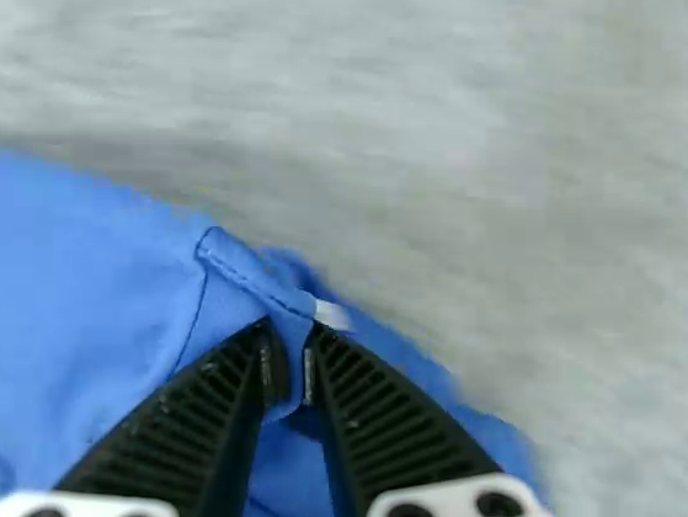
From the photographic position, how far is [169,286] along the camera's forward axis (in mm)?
142

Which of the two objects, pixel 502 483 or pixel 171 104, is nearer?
pixel 502 483

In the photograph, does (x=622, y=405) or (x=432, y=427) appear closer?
(x=432, y=427)

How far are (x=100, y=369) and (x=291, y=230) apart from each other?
0.211 feet

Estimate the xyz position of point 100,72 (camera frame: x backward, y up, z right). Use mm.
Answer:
(-142, 49, -63)

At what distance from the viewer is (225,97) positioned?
0.15 meters

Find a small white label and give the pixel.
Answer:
[331, 315]

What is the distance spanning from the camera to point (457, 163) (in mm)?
167

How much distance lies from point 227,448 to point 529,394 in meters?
0.13

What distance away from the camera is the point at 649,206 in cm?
18.2

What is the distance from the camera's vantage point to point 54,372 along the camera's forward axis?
14.9cm

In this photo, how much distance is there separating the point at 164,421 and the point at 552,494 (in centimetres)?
16.9

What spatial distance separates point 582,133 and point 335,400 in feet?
0.39

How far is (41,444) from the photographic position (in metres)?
0.15

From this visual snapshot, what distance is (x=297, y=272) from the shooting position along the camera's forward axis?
167 millimetres

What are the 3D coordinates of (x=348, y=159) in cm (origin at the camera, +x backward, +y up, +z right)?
(-16.0, 2.9, 0.1)

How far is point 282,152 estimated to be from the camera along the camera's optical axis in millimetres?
157

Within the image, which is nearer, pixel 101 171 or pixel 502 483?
pixel 502 483
